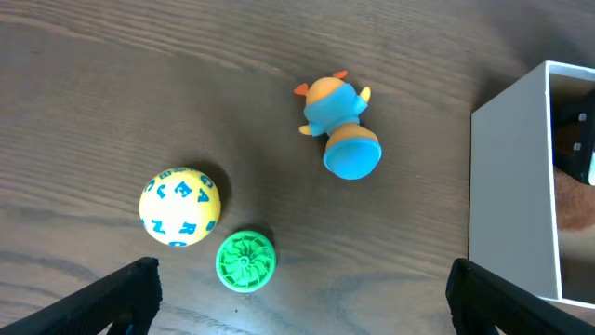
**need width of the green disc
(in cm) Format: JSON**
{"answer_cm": 5}

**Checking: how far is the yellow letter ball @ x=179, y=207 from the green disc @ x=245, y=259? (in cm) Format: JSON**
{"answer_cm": 7}

